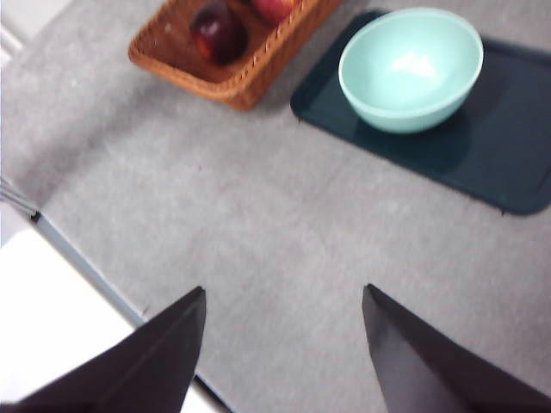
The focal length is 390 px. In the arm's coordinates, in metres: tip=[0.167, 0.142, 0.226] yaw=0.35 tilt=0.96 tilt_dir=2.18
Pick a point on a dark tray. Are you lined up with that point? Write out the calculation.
Dark tray: pixel (488, 152)
Going straight down, the gripper lands at: (373, 381)
Gap right in the picture ~ 0.121 m
Gap up in the picture ~ 0.179 m
Picture right, in the arm's axes = (cos(yaw), sin(yaw)) = (cos(0.35), sin(0.35)) = (0.939, 0.343)
Picture up, in the arm's axes = (-sin(yaw), cos(yaw)) = (-0.343, 0.939)
Move = gap right * picture right + gap up * picture up = 0.121 * (0.939, 0.343) + 0.179 * (-0.343, 0.939) = (0.052, 0.210) m
New position = tip + move = (0.167, 0.142) + (0.052, 0.210) = (0.219, 0.352) m
Distance to move = sqrt(0.052**2 + 0.210**2) = 0.216 m
Lined up (within 0.02 m)? 0.216 >= 0.02, so no
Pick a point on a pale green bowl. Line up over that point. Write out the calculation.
Pale green bowl: pixel (410, 68)
Going straight down, the gripper lands at: (373, 381)
Gap right in the picture ~ 0.073 m
Gap up in the picture ~ 0.287 m
Picture right, in the arm's axes = (cos(yaw), sin(yaw)) = (cos(0.35), sin(0.35)) = (0.939, 0.343)
Picture up, in the arm's axes = (-sin(yaw), cos(yaw)) = (-0.343, 0.939)
Move = gap right * picture right + gap up * picture up = 0.073 * (0.939, 0.343) + 0.287 * (-0.343, 0.939) = (-0.030, 0.295) m
New position = tip + move = (0.167, 0.142) + (-0.030, 0.295) = (0.137, 0.437) m
Distance to move = sqrt((-0.030)**2 + 0.295**2) = 0.297 m
Lined up before moving (within 0.02 m)? 0.297 >= 0.02, so no
